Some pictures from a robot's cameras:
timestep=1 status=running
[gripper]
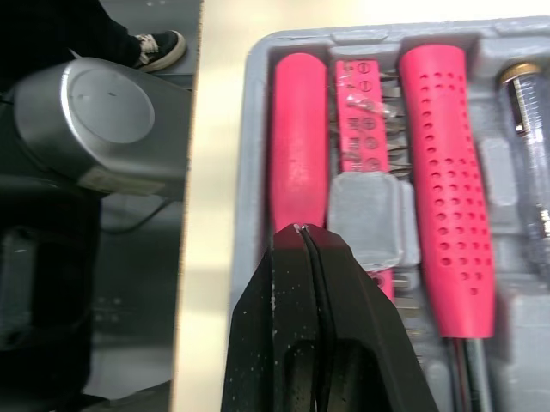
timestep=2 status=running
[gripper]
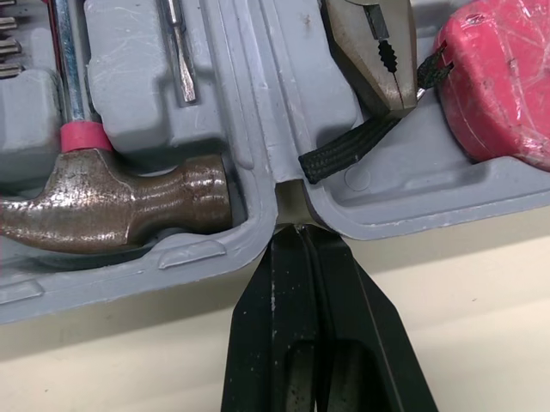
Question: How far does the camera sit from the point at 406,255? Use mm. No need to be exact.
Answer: 103

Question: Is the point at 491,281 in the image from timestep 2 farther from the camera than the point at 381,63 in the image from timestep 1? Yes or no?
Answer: No.

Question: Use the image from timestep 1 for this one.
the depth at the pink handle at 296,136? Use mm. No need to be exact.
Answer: 111

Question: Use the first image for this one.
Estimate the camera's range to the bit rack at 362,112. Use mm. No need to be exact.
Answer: 118

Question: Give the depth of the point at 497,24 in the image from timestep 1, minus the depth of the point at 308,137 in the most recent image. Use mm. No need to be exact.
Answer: 29

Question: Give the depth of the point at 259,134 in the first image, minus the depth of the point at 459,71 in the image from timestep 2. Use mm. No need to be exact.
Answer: 21

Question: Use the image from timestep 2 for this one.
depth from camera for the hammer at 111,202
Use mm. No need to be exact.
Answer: 83

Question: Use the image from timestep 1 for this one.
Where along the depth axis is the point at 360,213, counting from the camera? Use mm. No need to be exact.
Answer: 108

